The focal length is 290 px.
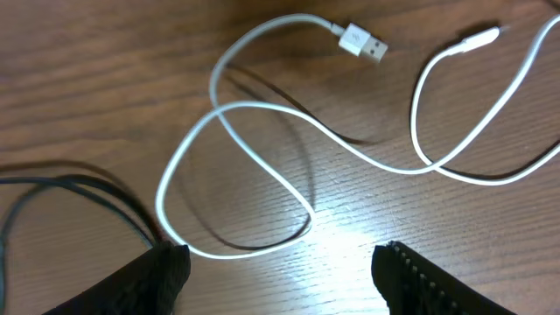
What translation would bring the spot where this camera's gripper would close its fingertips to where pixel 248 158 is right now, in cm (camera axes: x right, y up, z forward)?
(-2.1, 3.3, 9.5)

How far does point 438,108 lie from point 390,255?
0.119 metres

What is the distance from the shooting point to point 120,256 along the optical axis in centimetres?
21.6

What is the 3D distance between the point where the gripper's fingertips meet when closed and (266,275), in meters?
0.126

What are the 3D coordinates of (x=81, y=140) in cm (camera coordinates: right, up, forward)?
(-14.1, 1.2, 19.8)

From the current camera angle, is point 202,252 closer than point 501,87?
No

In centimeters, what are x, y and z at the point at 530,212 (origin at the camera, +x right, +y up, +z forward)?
(16.1, -3.5, 18.3)

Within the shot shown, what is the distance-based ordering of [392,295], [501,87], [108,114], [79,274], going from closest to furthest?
[392,295], [501,87], [108,114], [79,274]

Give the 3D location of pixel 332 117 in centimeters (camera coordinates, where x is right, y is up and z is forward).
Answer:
(3.2, 2.5, 18.0)

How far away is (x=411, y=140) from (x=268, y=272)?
13.6cm

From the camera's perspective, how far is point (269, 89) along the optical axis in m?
0.179

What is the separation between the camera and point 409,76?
0.171m

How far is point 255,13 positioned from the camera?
0.170 meters

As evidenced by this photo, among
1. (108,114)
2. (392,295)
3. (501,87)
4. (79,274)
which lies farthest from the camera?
(79,274)

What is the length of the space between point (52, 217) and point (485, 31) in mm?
318

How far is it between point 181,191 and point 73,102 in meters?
0.095

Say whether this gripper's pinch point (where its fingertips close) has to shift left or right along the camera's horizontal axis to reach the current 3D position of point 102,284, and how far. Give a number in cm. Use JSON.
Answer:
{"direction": "left", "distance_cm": 4.0}

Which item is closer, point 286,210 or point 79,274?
point 286,210

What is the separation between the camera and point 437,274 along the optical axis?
2.77 inches

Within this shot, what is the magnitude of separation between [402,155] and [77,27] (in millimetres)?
225

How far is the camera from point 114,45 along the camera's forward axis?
0.595 feet

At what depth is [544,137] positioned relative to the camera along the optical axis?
0.172 m

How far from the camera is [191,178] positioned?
0.197 meters

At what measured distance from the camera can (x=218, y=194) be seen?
19.8cm

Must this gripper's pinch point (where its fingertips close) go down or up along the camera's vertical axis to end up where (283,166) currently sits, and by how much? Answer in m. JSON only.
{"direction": "up", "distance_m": 0.028}

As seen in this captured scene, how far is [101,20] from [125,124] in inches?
2.62

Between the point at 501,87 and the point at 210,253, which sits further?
the point at 210,253
